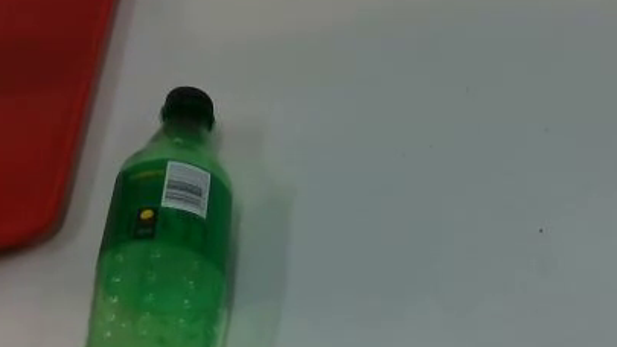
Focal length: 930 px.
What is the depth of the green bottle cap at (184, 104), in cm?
52.3
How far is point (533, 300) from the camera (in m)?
0.50
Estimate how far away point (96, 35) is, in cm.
65.6
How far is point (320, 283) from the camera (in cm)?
51.4
